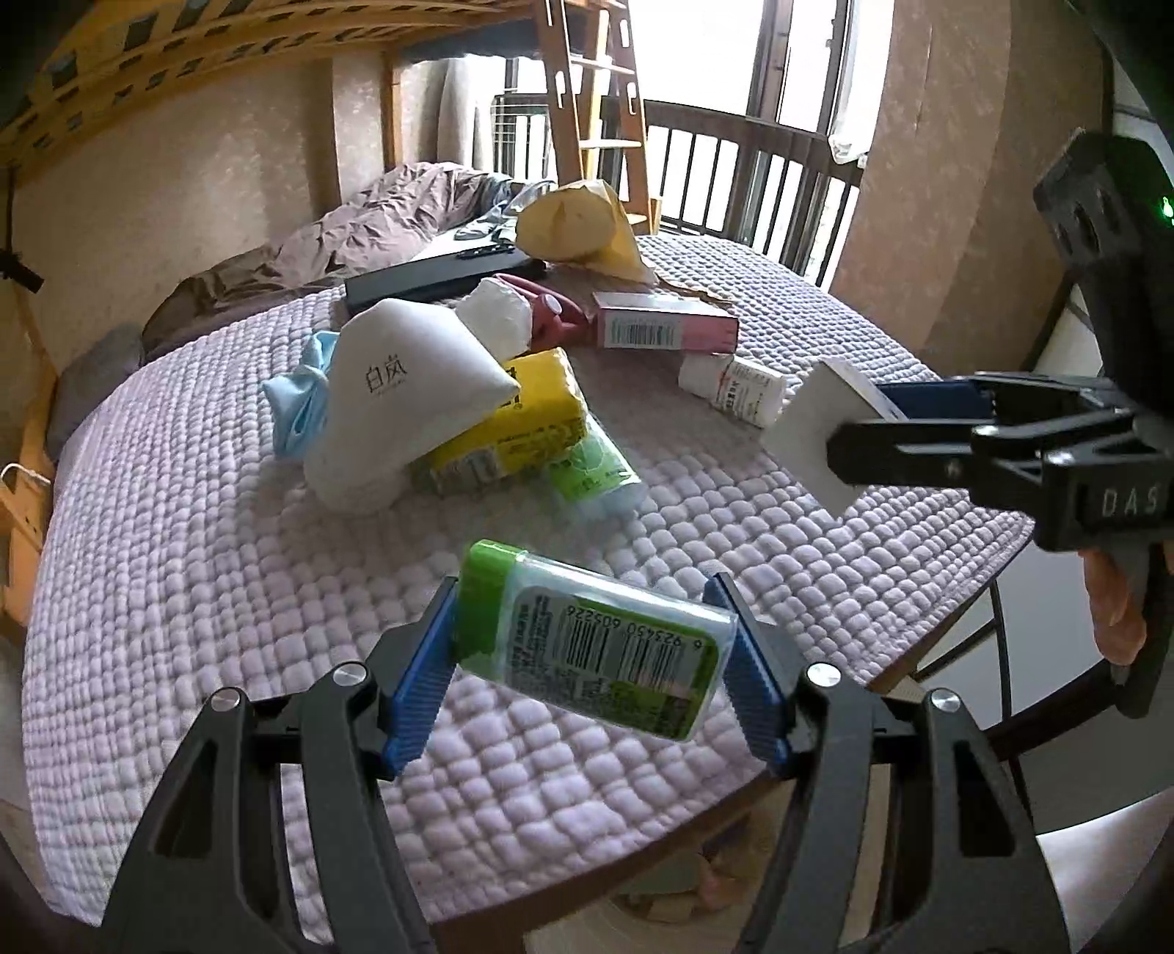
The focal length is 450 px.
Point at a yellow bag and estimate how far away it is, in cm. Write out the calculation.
Pixel: (527, 432)
Endpoints: (438, 447), (580, 391)
Span in pixels = sqrt((580 - 438)^2 + (447 - 391)^2) = 153 px
True span ≈ 6.0 cm
Depth = focal length * true span / span in pixels = 450 * 6.0 / 153 = 17.6 cm
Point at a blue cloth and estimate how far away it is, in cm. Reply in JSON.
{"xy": [299, 395], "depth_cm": 17.6}
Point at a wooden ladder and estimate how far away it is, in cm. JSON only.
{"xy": [569, 144], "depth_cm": 95.2}
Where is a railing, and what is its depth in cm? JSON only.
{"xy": [756, 183], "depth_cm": 155.5}
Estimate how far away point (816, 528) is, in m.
0.185
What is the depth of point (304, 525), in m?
0.169
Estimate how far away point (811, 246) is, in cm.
138.5
